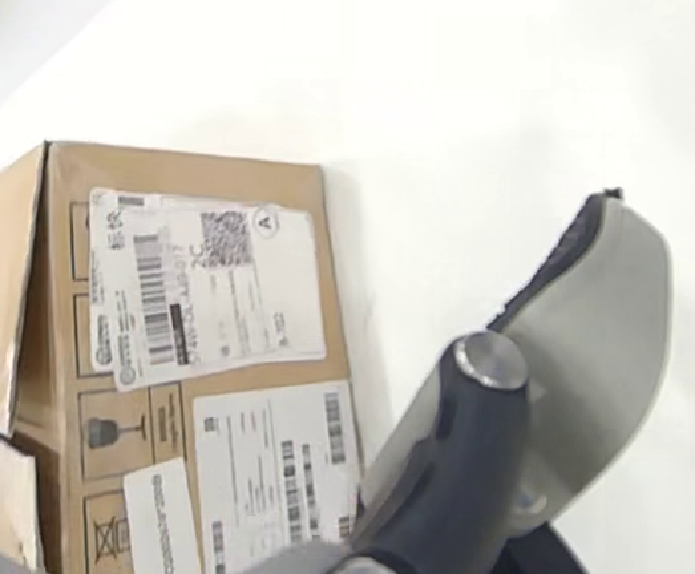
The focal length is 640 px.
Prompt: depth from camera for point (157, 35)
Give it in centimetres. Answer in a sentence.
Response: The distance between the camera and point (157, 35) comes out to 47.4 centimeters.

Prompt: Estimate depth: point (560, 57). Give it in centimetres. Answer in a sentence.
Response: The distance between the camera and point (560, 57) comes out to 26.5 centimeters.

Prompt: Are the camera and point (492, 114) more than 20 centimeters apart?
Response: Yes.

